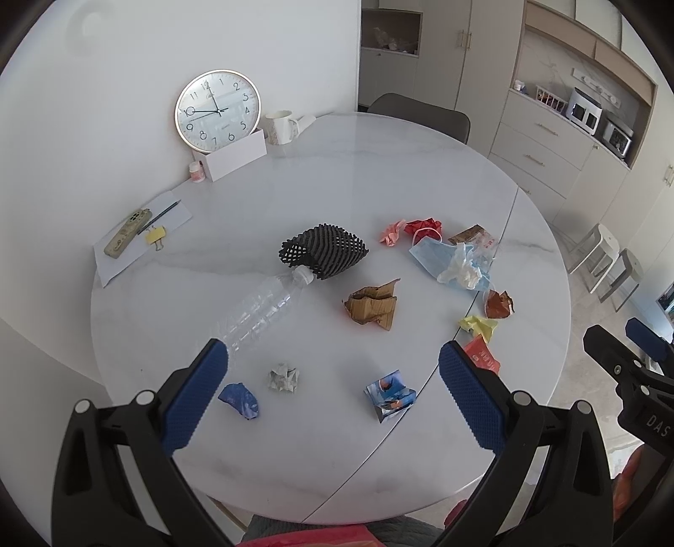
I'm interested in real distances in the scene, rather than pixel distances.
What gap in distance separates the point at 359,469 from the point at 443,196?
60.0cm

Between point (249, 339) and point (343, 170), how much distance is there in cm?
48.4

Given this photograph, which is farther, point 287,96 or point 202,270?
point 287,96

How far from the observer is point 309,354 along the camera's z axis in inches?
14.12

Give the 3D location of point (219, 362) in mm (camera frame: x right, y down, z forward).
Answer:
(-49, 38, 101)

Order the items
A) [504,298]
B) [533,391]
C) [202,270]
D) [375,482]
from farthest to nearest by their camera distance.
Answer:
[202,270] → [504,298] → [533,391] → [375,482]

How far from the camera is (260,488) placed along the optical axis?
0.794 ft

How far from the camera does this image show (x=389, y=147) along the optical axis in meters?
0.73

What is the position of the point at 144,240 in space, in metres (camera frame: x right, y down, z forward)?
(-0.448, -0.081, 0.501)

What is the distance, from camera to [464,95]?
1482mm

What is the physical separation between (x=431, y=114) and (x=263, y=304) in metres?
0.99

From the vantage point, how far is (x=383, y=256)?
18.41 inches

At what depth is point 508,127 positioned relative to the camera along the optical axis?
141.1cm

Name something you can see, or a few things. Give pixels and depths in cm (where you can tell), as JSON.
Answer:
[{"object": "chair", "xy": [419, 114], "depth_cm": 88.9}, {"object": "clear plastic bottle", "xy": [257, 313]}, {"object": "round white marble table", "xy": [379, 177], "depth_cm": 62.3}, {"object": "grey paper ball", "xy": [283, 377], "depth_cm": 31.5}, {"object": "wall clock", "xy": [217, 110], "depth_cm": 56.1}, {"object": "blue scrap", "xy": [240, 399], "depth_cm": 28.7}]

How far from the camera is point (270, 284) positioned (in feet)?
1.40

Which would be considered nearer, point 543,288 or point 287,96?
point 543,288

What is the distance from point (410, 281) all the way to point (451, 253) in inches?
3.43

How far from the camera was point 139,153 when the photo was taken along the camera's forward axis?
1.604 feet
